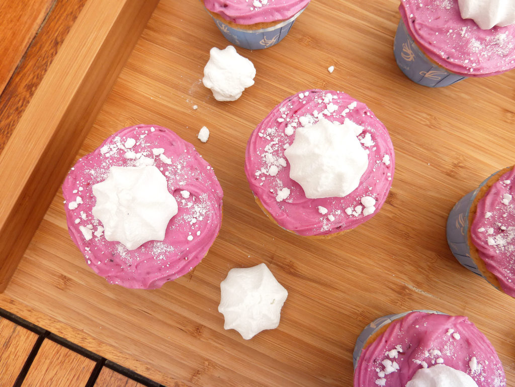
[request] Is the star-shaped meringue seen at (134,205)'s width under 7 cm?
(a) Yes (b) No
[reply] a
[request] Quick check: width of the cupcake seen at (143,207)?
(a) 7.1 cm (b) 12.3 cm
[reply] a
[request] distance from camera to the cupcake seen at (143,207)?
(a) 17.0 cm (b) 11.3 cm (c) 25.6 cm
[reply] a
